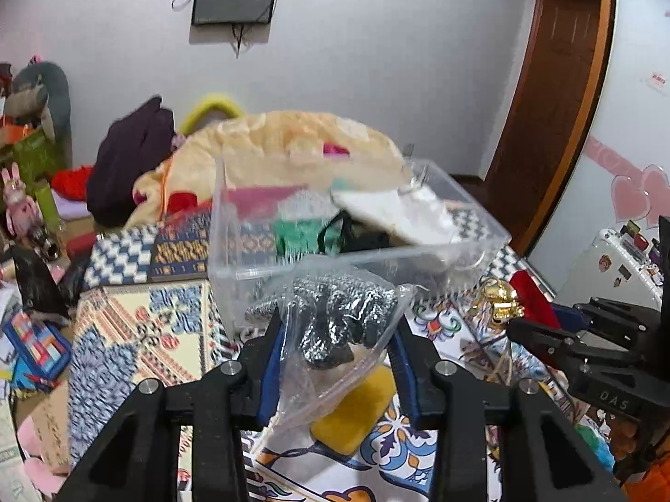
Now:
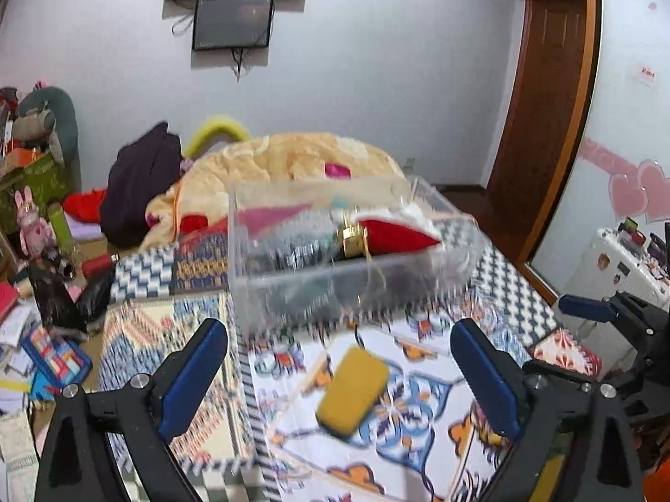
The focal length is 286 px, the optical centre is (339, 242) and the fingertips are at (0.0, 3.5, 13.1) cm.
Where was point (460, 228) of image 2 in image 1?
[471, 218]
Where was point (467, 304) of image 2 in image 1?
[478, 304]
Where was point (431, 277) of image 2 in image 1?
[441, 272]
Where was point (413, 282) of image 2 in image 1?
[420, 277]
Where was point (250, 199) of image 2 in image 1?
[242, 177]
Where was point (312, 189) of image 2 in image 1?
[310, 168]
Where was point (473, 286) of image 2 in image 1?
[484, 284]
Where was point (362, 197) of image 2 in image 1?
[365, 178]
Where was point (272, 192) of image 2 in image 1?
[265, 171]
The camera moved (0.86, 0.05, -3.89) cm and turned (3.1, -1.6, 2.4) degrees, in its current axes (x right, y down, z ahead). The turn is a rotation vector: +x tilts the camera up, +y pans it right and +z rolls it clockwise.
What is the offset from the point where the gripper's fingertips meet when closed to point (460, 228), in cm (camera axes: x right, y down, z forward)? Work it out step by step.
Same point in image 1: (471, 218)
Lens distortion: too large to triangulate
Estimated depth ≈ 31.2 cm
Right of the camera ≈ 14.2 cm
Down from the camera ≈ -1.6 cm
From the fingertips = (right, down, depth) − fingertips = (14.2, -1.6, 31.2) − (0.0, 3.5, 13.1) = (14.2, -5.1, 18.1) cm
Between the fingers? no
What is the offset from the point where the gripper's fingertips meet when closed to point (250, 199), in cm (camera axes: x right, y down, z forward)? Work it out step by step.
Same point in image 1: (242, 177)
Lens distortion: small
Without the rotation = (242, 177) rotated by (-3.1, 1.6, -2.4) degrees = (250, 197)
Disparity in y = 197 − 199 = -2 px, too small to triangulate
Estimated depth ≈ 32.5 cm
Right of the camera ≈ -10.5 cm
Down from the camera ≈ -5.1 cm
From the fingertips = (right, down, depth) − fingertips = (-10.5, -5.1, 32.5) − (0.0, 3.5, 13.1) = (-10.5, -8.6, 19.4) cm
Between the fingers? no
